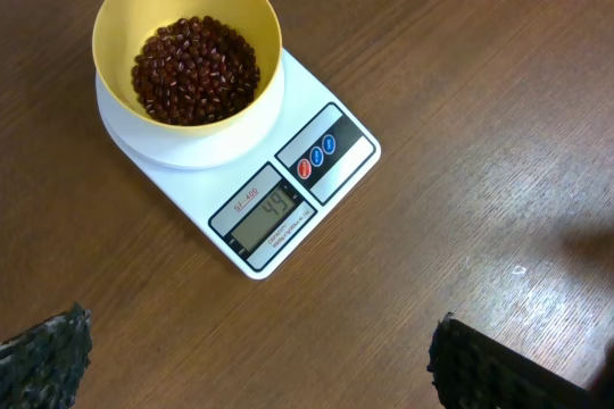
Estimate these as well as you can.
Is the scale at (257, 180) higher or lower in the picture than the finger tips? higher
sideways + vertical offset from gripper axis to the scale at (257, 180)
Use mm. 7 left, 36 down
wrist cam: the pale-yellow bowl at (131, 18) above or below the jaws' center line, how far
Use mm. 77 up
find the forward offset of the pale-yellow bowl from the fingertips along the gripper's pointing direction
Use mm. 215
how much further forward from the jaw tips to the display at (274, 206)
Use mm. 187
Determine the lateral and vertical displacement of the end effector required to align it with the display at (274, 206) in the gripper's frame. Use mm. 6 right, 55 down
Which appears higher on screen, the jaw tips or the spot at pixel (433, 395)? the jaw tips
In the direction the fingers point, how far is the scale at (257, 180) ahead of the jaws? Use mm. 195
